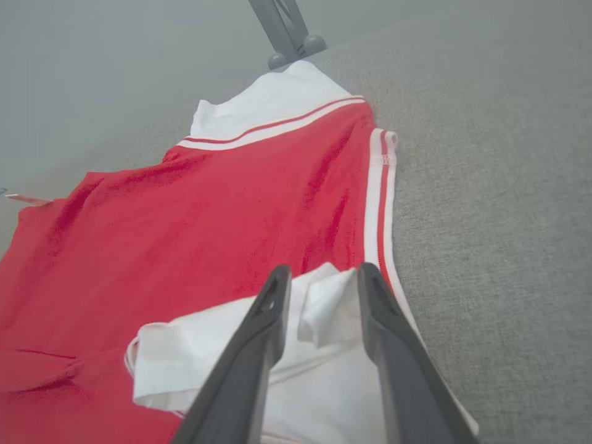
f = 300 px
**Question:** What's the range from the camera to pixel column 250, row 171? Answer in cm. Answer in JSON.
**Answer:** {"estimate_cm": 21.9}

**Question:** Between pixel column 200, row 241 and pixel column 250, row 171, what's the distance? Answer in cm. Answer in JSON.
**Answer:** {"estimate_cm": 5.9}

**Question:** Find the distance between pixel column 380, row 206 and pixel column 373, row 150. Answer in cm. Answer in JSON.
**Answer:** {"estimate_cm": 3.9}

